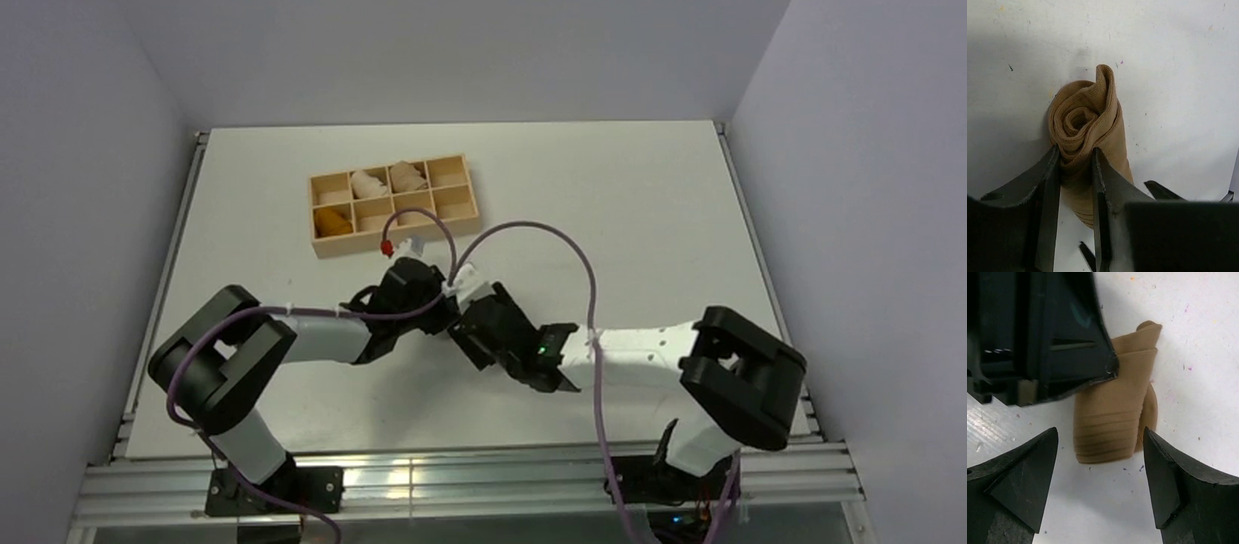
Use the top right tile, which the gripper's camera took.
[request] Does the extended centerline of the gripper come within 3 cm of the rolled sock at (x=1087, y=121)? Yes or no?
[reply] yes
